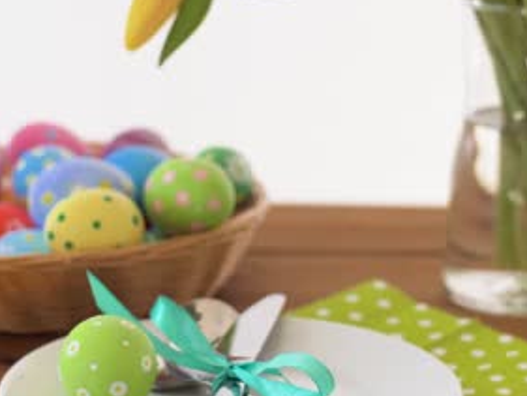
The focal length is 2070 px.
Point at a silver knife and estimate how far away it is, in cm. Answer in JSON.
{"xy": [231, 393], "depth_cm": 104.5}
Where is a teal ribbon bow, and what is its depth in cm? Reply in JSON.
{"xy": [224, 370], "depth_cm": 106.0}
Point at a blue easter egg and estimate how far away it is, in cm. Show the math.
Pixel: (74, 182)
Edge pixels: (29, 196), (126, 173)
Apparent size = sqrt((126 - 29)**2 + (196 - 173)**2) = 100 px
Actual size ~ 6.0 cm
Depth = focal length * actual size / apparent size = 2070 * 6.0 / 100 = 124.2 cm
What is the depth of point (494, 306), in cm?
124.0
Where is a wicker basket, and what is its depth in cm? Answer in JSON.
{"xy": [38, 274], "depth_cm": 116.7}
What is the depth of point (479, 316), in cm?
123.3
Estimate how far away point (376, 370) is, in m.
1.10
